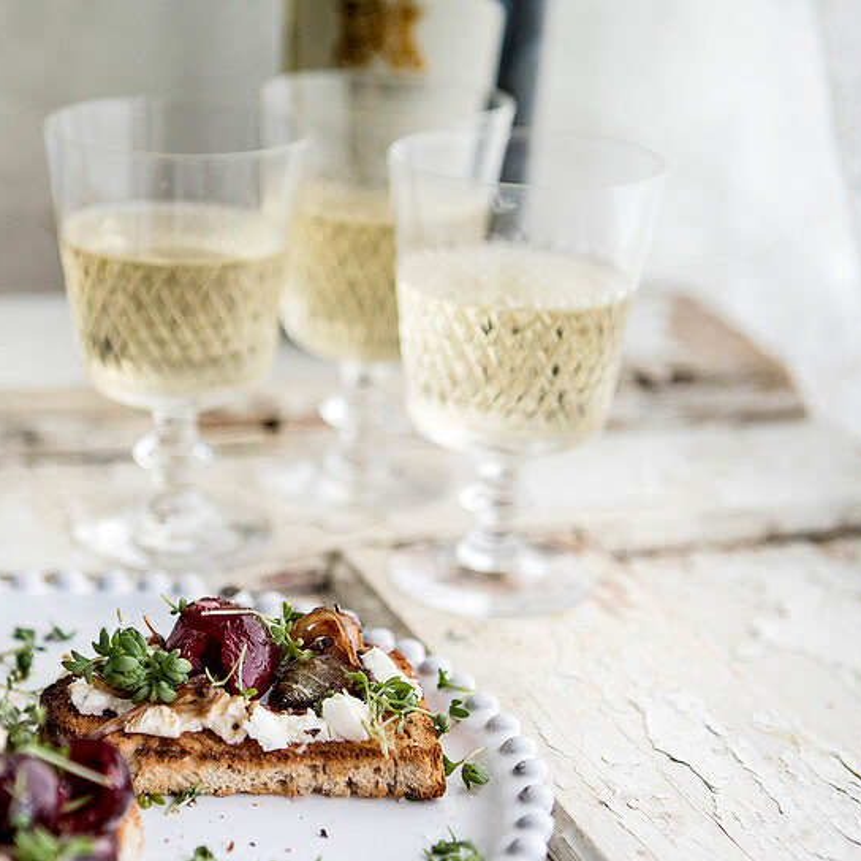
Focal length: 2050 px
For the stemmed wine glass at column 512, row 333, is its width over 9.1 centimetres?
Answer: No.
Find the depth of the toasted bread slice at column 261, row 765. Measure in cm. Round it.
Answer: Roughly 54 centimetres.
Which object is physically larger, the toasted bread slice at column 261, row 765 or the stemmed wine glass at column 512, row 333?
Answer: The stemmed wine glass comes out bigger.
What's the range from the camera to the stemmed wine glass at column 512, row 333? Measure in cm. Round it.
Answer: 62 centimetres.
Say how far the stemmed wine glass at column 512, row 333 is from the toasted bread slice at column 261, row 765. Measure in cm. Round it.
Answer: Approximately 17 centimetres.
